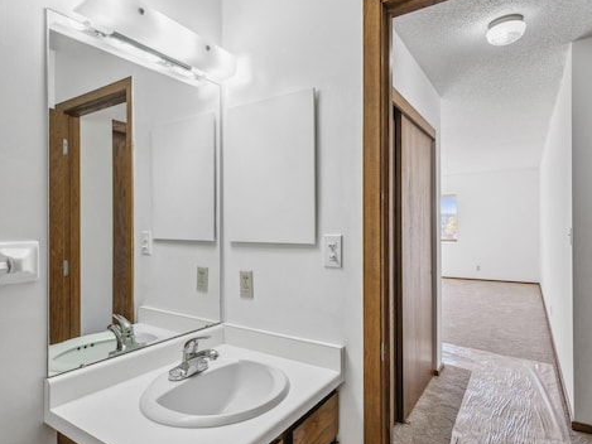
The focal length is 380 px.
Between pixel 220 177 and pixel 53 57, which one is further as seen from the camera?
pixel 220 177

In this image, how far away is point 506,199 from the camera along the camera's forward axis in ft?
26.3

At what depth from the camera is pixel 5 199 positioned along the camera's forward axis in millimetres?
941

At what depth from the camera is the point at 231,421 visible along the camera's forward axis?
0.90 m

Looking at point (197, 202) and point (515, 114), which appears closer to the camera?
point (197, 202)

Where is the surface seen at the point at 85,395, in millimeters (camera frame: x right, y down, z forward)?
(-608, 500, 1053)

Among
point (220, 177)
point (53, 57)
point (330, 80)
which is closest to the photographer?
point (53, 57)

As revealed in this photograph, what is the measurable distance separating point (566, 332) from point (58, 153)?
3243mm

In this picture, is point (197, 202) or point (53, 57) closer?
point (53, 57)

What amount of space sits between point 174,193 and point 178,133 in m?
0.24

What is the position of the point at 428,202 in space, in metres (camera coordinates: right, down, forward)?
(1.05, -0.15, 3.11)

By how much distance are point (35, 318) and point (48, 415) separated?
0.85 feet

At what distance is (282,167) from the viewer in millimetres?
1411

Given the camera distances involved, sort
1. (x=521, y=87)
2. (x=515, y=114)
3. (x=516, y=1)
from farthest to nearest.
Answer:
1. (x=515, y=114)
2. (x=521, y=87)
3. (x=516, y=1)

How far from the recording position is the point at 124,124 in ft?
4.30

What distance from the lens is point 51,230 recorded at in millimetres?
1039

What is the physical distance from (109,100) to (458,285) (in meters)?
7.87

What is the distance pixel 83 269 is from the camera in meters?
1.15

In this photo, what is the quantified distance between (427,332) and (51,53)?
2.91 metres

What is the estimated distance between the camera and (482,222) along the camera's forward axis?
27.2 feet

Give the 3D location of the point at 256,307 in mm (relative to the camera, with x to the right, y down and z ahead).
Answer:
(-157, 337, 1484)

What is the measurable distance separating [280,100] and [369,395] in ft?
3.50

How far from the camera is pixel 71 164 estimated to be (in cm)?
111
